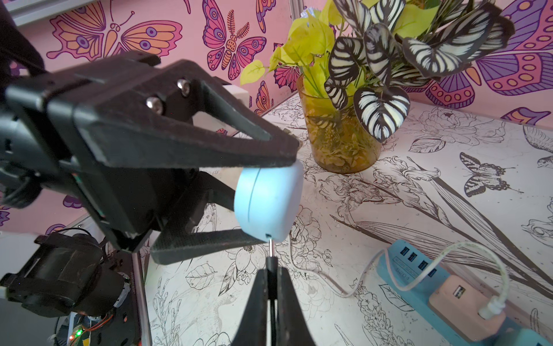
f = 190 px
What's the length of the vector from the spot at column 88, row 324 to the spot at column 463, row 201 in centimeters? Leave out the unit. 62.5
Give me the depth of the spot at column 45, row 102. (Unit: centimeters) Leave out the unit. 6.6
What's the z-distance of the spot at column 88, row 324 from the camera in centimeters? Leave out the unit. 31.4
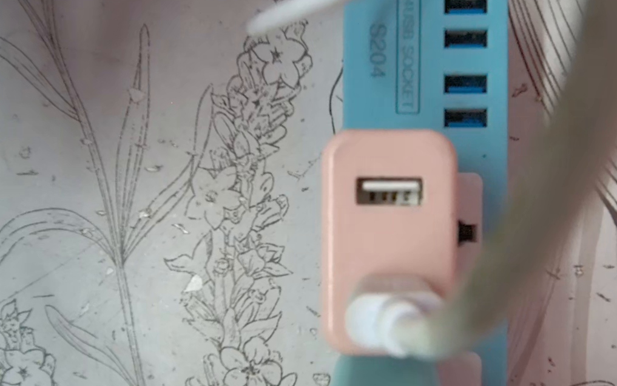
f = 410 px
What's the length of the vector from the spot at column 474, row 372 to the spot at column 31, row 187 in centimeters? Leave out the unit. 17.0
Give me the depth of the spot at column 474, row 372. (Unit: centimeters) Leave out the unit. 10.6
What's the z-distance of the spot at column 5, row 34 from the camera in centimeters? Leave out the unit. 18.2
